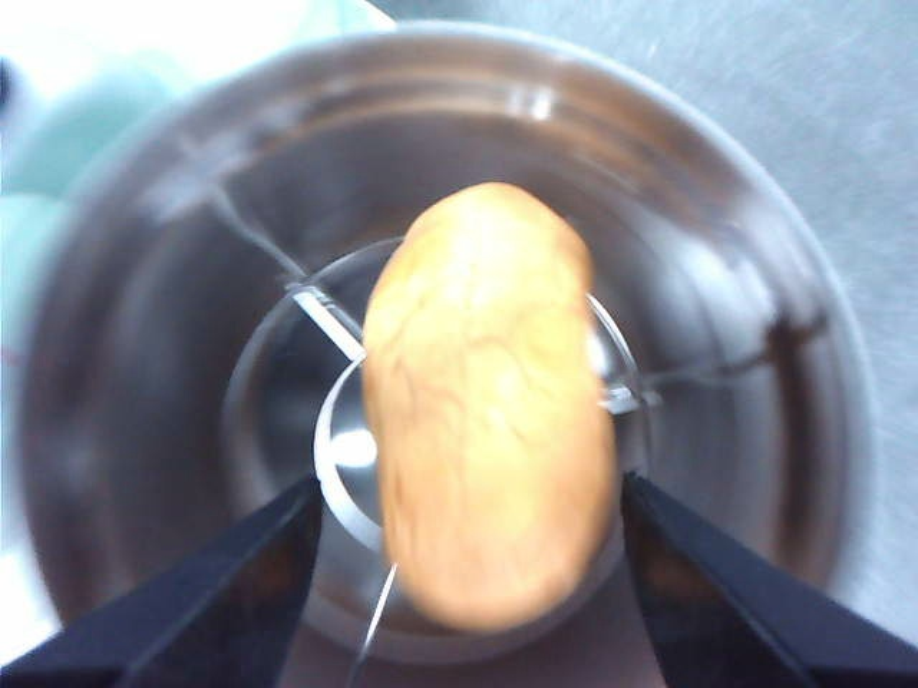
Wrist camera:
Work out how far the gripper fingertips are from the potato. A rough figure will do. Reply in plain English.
Distance is 3 centimetres.
